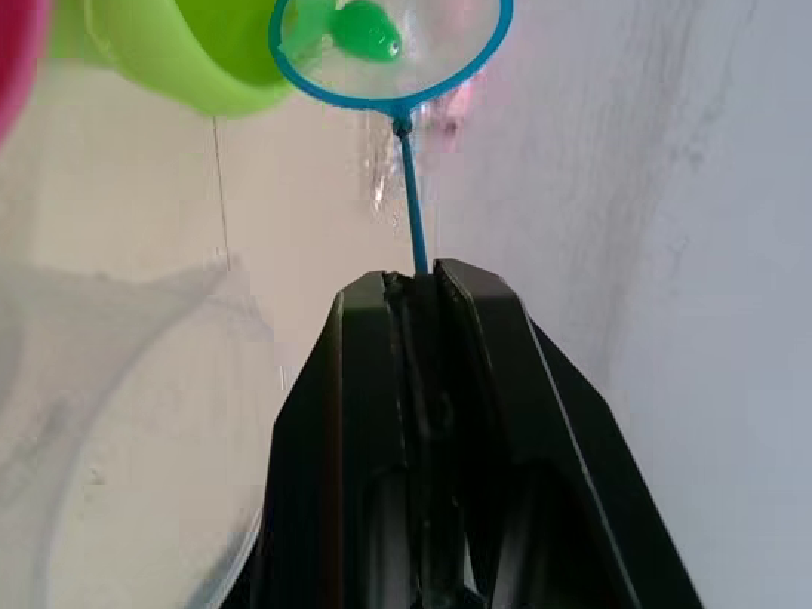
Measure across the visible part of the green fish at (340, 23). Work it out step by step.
True size ~ 3.2 cm
Edges: (290, 22), (394, 26)
Size in pixels = sqrt((394 - 290)**2 + (26 - 22)**2) = 104 px
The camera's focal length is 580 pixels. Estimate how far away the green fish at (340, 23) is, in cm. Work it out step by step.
Depth = focal length * true size / size in pixels = 580 * 3.2 / 104 = 17.8 cm
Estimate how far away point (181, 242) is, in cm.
29.1
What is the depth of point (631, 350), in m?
0.72
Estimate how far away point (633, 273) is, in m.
0.69
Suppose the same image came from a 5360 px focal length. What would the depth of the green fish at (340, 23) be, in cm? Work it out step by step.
Depth = focal length * true size / size in pixels = 5360 * 3.2 / 104 = 164.9 cm
